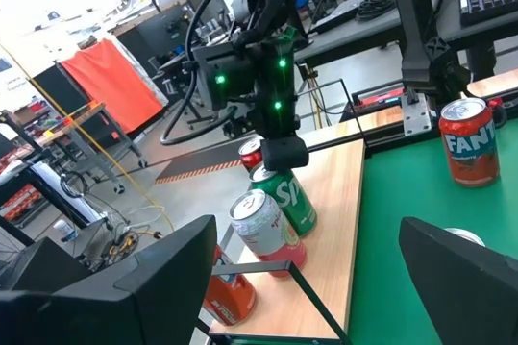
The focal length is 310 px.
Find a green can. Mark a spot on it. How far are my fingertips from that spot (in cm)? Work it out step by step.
Where the fingertips would meet: at (309, 229), depth ≈ 11.0 cm
Green can: at (279, 183), depth ≈ 43.6 cm
Forward = object depth - fingertip depth = 43.6 - 11.0 = 32.6 cm
Right of the fingertips ≈ -1.2 cm
Down from the fingertips ≈ -0.8 cm
Distance = √(forward² + right² + down²) = √(32.6² + (-1.2)² + (-0.8)²) = 32.6 cm
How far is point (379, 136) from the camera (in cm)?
68.7
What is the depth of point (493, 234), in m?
0.397
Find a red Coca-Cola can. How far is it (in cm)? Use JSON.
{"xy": [251, 157], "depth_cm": 52.8}
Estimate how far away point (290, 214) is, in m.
0.461
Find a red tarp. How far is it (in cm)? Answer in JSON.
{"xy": [99, 67], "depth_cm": 479.4}
